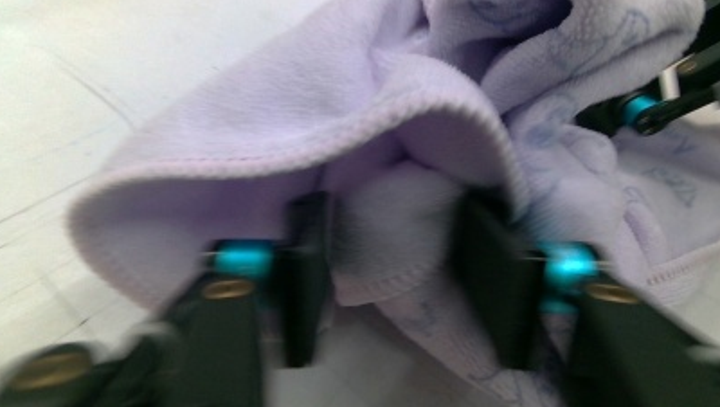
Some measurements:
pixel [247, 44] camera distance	24.7 cm.
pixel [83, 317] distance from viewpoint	11.7 cm.
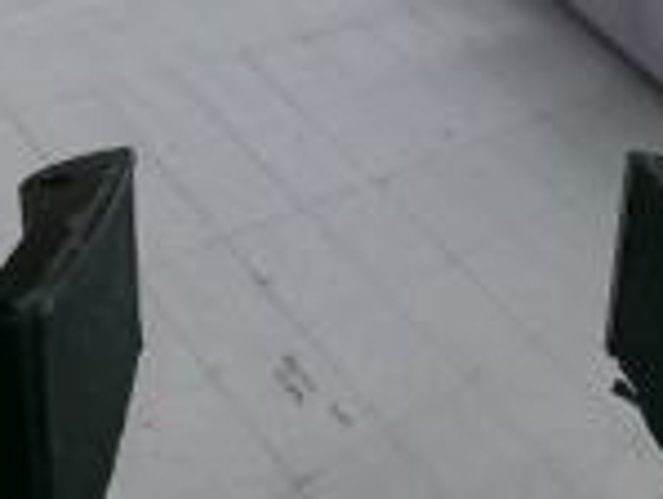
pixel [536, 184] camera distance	22.0 cm.
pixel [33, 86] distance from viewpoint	19.6 cm.
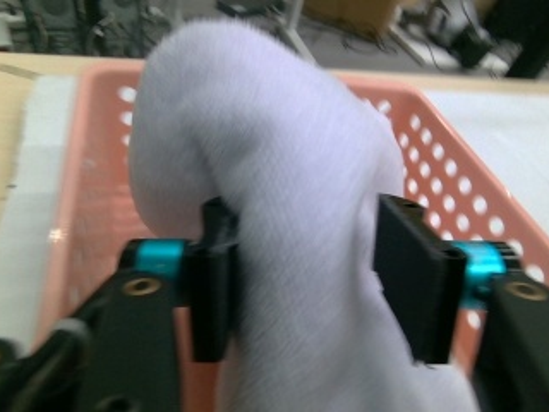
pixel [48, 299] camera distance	11.0 cm.
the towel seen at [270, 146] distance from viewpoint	8.7 cm.
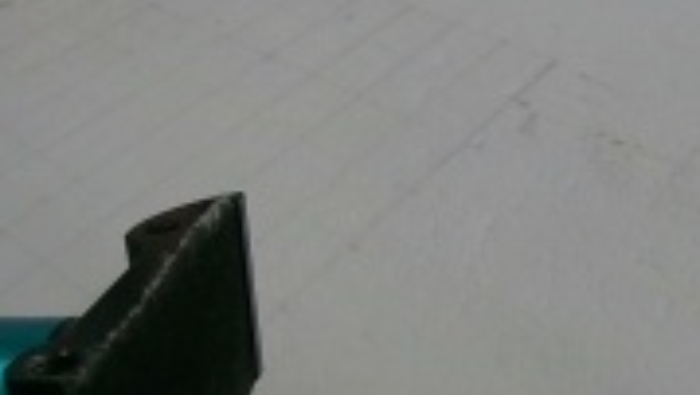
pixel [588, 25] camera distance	27.1 cm.
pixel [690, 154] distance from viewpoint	22.0 cm.
